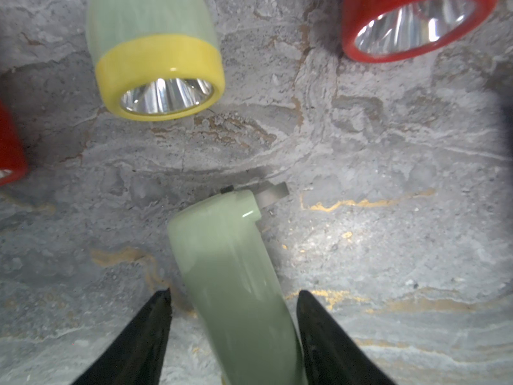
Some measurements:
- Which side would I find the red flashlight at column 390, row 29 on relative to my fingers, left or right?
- Right
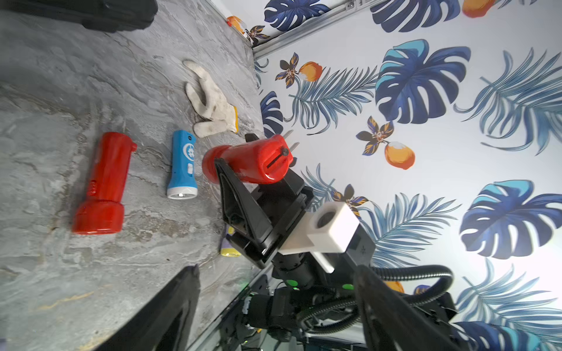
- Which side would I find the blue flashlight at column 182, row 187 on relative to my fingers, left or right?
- Left
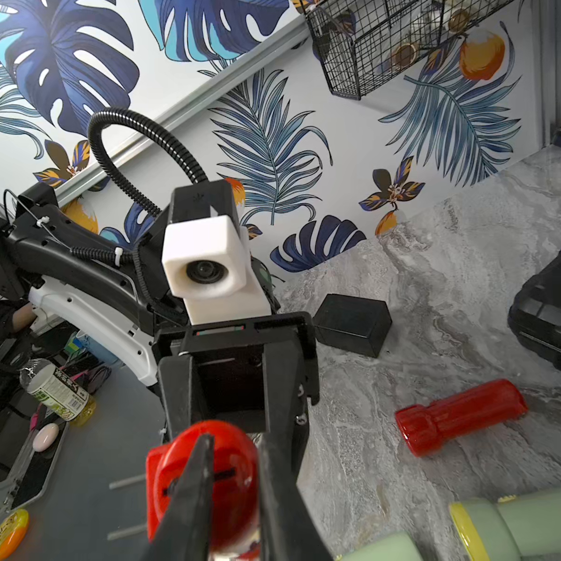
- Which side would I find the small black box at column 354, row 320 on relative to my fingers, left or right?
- Right
